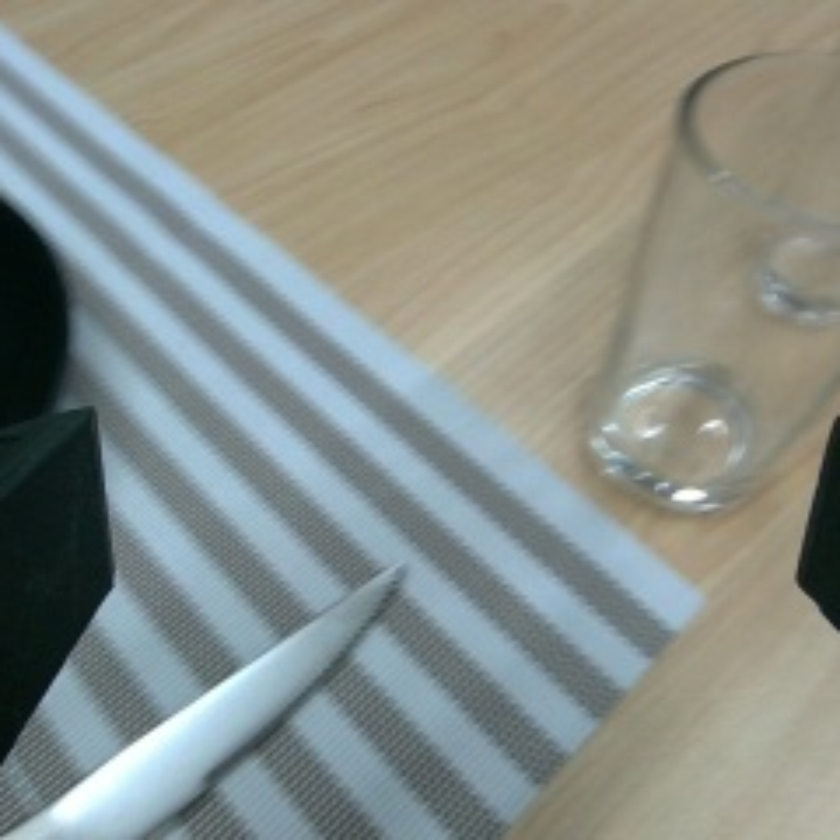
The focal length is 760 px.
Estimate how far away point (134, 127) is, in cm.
33.7
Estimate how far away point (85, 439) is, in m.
0.089
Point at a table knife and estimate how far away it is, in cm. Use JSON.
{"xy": [222, 719], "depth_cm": 19.0}
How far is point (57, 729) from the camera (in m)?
0.192
